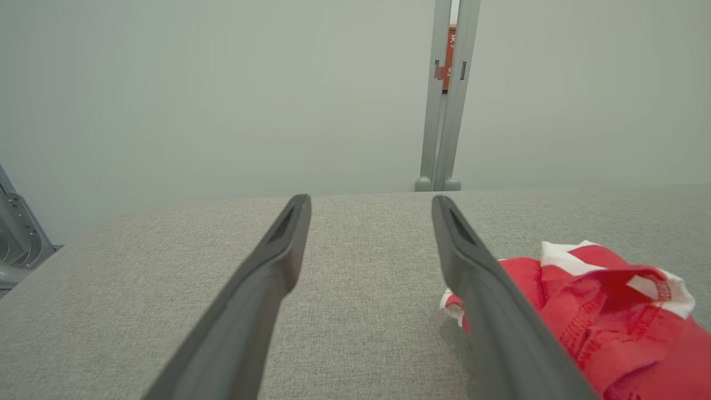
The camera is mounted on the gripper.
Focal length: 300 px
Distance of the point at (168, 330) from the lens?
23.0 centimetres

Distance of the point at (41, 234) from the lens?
74.7 centimetres

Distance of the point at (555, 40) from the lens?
55.1 centimetres

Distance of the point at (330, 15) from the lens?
53.4 centimetres

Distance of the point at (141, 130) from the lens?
63.4 centimetres

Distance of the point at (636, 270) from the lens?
15.3 centimetres

